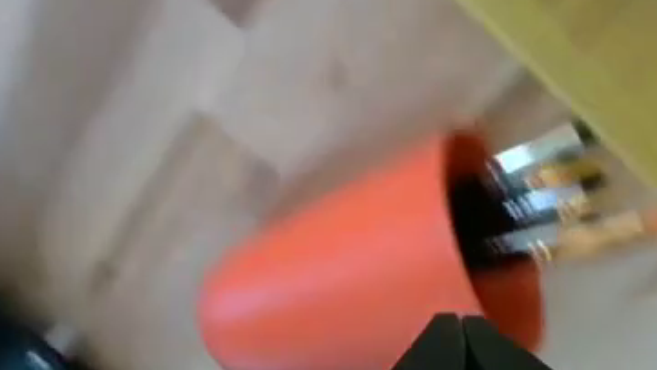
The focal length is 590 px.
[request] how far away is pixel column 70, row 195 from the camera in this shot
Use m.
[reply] 0.30 m
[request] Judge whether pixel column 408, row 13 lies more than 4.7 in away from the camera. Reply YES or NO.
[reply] YES
